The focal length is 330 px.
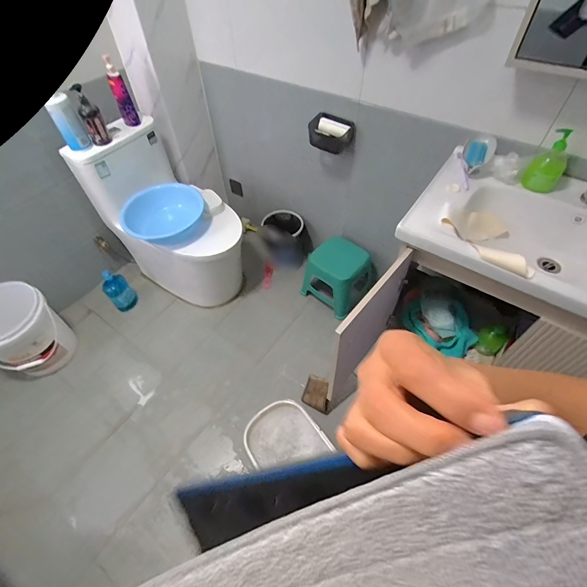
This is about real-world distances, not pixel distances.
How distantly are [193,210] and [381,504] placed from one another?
1336 mm

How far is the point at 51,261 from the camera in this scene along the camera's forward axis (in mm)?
1451

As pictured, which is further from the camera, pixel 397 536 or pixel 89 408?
pixel 89 408

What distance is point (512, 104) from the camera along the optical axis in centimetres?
85.7

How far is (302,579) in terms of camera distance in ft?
0.60

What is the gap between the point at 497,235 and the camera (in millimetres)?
954

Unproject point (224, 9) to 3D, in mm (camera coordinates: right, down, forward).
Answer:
(-237, -979, 1147)

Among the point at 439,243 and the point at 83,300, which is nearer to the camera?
the point at 439,243

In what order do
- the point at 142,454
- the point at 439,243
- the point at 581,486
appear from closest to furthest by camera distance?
1. the point at 581,486
2. the point at 439,243
3. the point at 142,454

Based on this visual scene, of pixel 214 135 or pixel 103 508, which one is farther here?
pixel 214 135

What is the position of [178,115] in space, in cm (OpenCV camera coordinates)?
(-48.9, -75.7, 141.4)

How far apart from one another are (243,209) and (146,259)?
0.62m

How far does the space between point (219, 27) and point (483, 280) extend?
1.25 m

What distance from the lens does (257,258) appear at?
1774mm

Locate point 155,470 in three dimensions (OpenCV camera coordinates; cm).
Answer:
(-48.1, 61.6, 115.9)

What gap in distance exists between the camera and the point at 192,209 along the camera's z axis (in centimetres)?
134.3

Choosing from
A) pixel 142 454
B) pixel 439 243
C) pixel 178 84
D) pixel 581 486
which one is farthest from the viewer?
pixel 178 84

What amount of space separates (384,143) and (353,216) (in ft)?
1.05

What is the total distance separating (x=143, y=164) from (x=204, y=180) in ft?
1.27

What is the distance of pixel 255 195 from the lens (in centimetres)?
174.6

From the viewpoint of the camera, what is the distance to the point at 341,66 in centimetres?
108.0

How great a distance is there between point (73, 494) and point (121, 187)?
44.18 inches

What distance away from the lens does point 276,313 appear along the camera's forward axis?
158.0 centimetres
